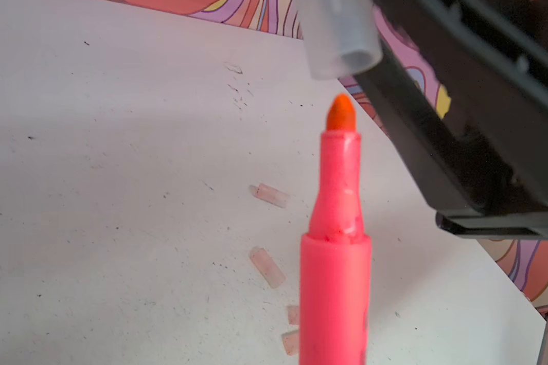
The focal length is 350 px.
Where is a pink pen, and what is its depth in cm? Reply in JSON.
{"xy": [336, 245], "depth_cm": 6.7}
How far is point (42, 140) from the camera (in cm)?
28.6
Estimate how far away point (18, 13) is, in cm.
35.4
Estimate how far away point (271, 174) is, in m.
0.421
